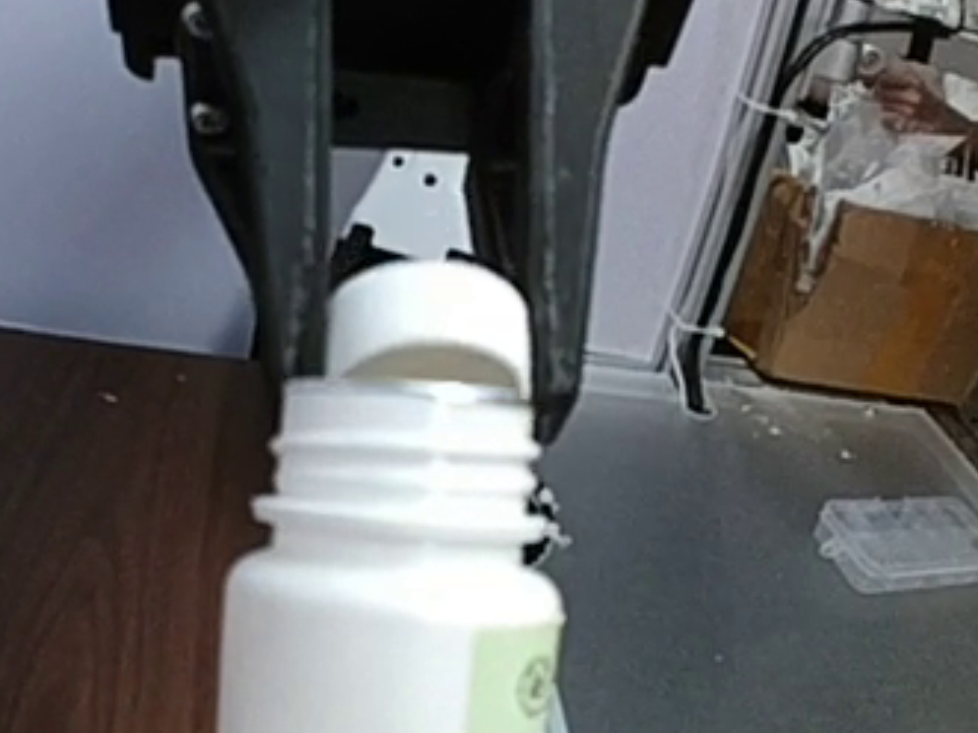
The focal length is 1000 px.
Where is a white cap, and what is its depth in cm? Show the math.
Pixel: (421, 320)
Opposite edges: (329, 312), (531, 334)
Size in the image = √((531 − 329)² + (334 − 312)²) = 203 px
True size ≈ 2.3 cm
Distance = focal length × true size ÷ size in the image = 1000 × 2.3 ÷ 203 = 11.3 cm
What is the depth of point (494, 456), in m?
0.075
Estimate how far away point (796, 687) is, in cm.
44.8
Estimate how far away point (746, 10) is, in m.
0.615
